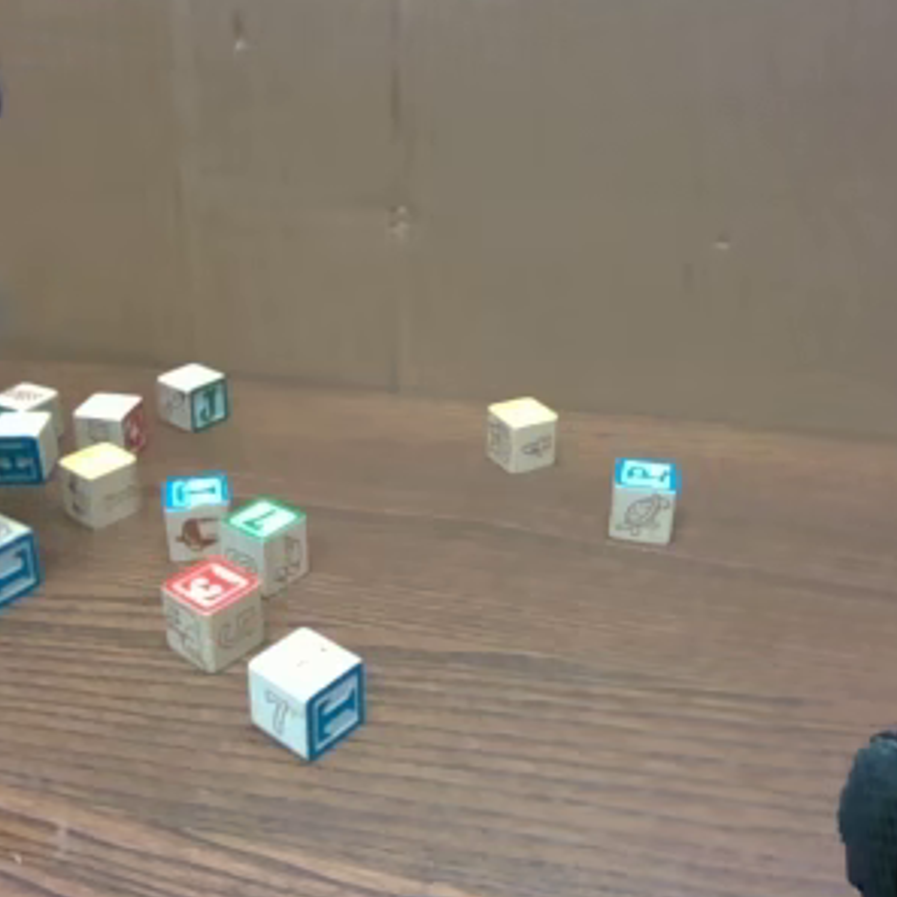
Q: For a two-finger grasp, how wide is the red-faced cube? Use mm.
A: 41 millimetres
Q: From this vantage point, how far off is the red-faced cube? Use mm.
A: 391 millimetres
